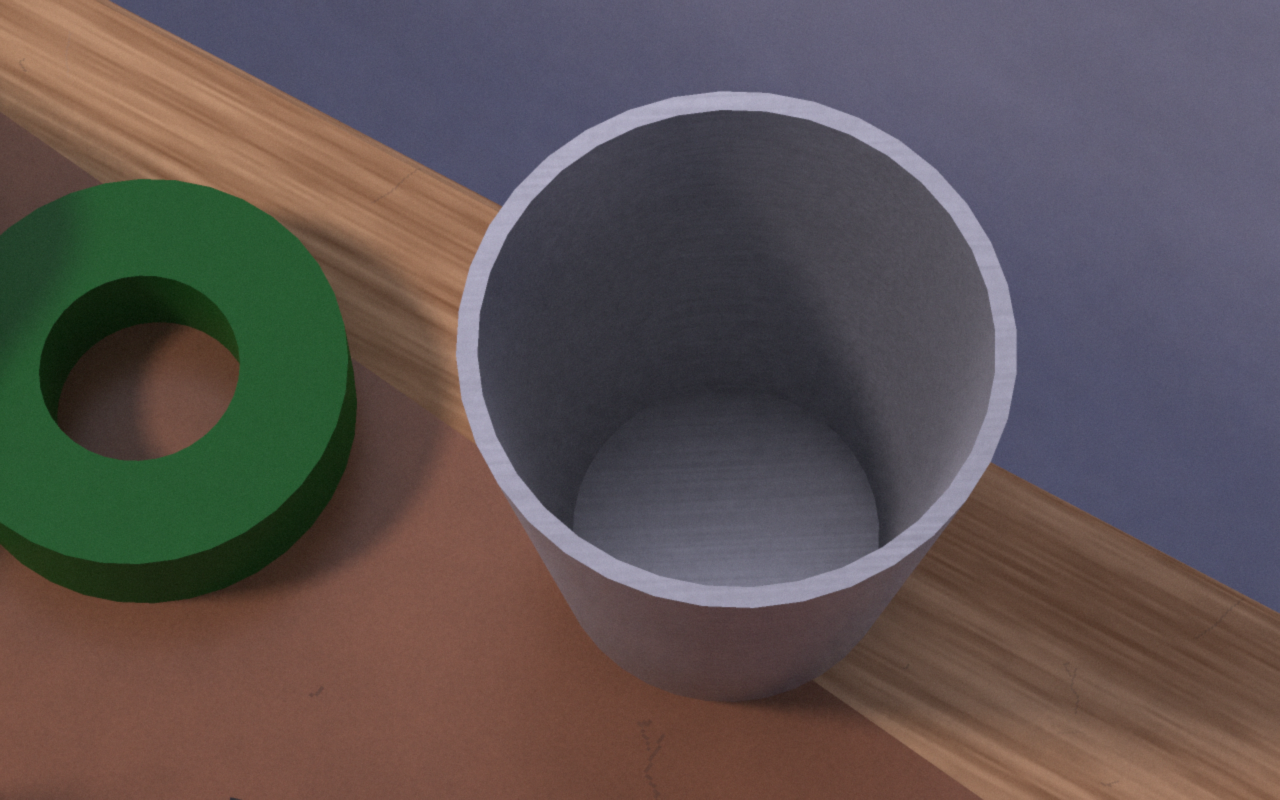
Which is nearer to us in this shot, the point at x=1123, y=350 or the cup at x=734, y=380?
the cup at x=734, y=380
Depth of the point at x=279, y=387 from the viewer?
roughly 0.569 m
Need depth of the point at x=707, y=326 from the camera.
roughly 0.568 m
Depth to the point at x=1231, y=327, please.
roughly 1.066 m
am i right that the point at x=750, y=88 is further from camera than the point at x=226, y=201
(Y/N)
Y
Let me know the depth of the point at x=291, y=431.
roughly 0.566 m
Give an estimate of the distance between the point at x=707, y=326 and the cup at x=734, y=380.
roughly 0.017 m
